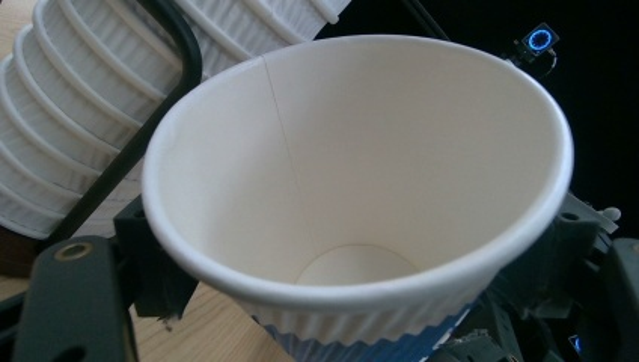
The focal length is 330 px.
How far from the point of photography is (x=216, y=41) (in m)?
0.10

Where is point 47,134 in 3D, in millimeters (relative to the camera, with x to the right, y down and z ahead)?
(-96, -16, 115)

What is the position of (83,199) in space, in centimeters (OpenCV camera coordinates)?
(-9.0, 0.7, 12.5)

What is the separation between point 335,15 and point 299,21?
0.02 m

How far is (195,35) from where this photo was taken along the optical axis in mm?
97

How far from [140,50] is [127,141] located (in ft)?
0.11

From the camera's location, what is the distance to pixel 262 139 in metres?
0.09

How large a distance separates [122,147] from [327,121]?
79mm

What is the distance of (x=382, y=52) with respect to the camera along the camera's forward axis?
87 millimetres

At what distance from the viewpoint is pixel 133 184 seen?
0.14 meters

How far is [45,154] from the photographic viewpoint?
11.8 centimetres

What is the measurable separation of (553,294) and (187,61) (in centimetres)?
11.4

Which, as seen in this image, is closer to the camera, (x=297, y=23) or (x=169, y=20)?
(x=169, y=20)

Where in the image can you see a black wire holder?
[183, 83]

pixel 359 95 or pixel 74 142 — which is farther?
pixel 74 142

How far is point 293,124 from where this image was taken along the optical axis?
0.308ft

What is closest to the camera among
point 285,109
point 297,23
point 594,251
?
point 594,251

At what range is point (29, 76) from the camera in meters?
0.11
